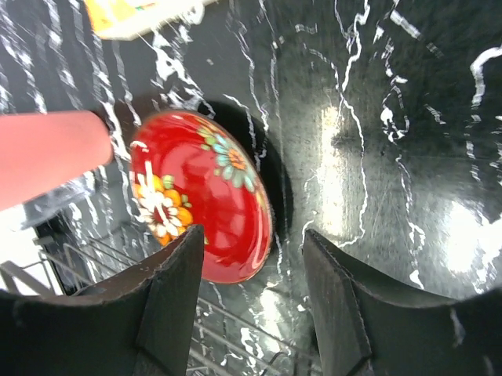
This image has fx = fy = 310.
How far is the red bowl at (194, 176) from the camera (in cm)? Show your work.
Actual size ~ 15.1 cm
Edge pixels: (148, 119), (254, 273)
Apparent size = sqrt((254 - 148)**2 + (273 - 119)**2) = 187 px
Depth = focal length * actual size / apparent size = 310 * 15.1 / 187 = 25.0 cm
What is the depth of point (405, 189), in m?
0.178
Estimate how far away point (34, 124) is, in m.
0.271
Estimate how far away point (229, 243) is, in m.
0.270
